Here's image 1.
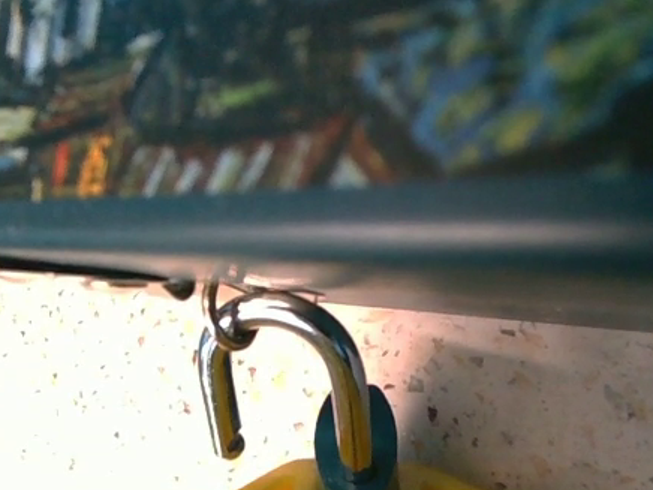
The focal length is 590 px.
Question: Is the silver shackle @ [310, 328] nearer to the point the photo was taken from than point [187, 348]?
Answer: Yes.

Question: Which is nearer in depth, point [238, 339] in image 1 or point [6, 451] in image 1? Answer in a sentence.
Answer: Comparing how far point [238, 339] in image 1 and point [6, 451] in image 1 are from the camera, the nearer is point [238, 339] in image 1.

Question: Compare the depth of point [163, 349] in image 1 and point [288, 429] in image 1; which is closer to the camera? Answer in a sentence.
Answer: From the camera's viewpoint, the closer of point [163, 349] in image 1 and point [288, 429] in image 1 is point [288, 429] in image 1.

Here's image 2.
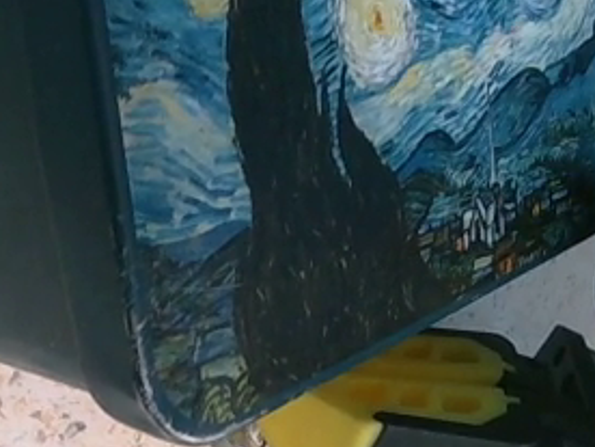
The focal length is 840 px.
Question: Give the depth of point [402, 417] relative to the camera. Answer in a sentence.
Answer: From the look of it, point [402, 417] is 198 mm from the camera.

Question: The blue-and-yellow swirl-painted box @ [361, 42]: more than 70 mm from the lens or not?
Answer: Yes.

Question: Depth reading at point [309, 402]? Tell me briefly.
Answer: Point [309, 402] has a depth from the camera of 209 mm.

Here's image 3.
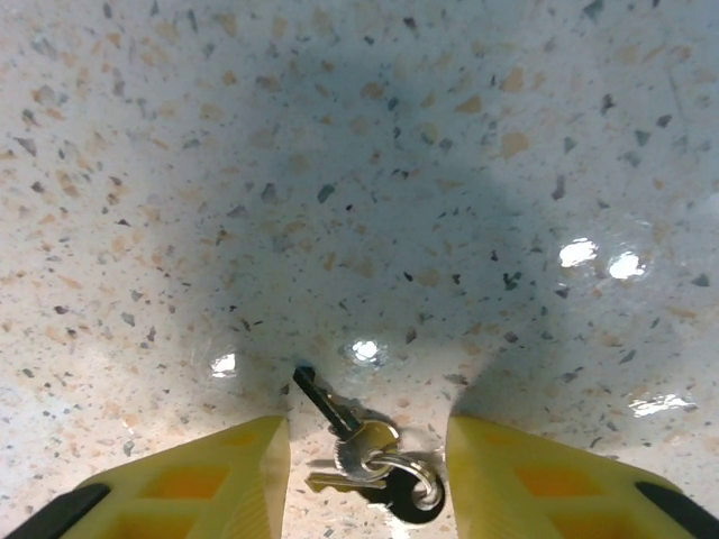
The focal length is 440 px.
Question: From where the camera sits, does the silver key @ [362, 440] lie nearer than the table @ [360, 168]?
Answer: No.

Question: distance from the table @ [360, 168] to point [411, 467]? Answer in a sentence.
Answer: As the crow flies, the table @ [360, 168] to point [411, 467] is 65 mm.

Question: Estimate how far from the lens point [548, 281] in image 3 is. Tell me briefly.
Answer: Point [548, 281] in image 3 is at a depth of 75 mm.

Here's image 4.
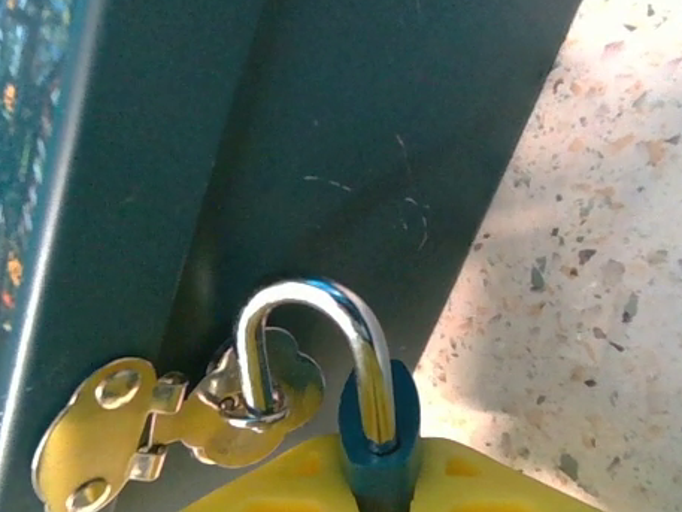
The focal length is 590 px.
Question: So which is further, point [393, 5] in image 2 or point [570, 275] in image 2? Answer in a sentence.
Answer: Between point [393, 5] in image 2 and point [570, 275] in image 2, the object deeper in the scene is point [570, 275] in image 2.

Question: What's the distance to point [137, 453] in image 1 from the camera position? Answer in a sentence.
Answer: The camera is separated from point [137, 453] in image 1 by 141 mm.

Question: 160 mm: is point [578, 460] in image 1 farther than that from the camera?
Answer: No.

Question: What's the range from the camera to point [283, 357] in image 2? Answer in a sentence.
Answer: From where the picture was taken, point [283, 357] in image 2 is about 137 mm away.

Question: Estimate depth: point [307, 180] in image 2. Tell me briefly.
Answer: Point [307, 180] in image 2 sits 139 mm from the camera.

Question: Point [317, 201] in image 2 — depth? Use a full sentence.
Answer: The distance from the camera to point [317, 201] in image 2 comes out to 141 mm.

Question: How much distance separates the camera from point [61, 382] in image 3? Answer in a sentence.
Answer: The camera is separated from point [61, 382] in image 3 by 97 mm.

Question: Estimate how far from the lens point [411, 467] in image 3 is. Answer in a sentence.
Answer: Seen from the camera, point [411, 467] in image 3 lies at a depth of 95 mm.

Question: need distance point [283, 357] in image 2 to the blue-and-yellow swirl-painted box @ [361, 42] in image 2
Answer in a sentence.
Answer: The distance separating point [283, 357] in image 2 and the blue-and-yellow swirl-painted box @ [361, 42] in image 2 is roughly 55 mm.

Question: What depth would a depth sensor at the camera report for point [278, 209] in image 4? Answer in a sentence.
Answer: Relative to the camera, point [278, 209] in image 4 sits at a depth of 74 mm.

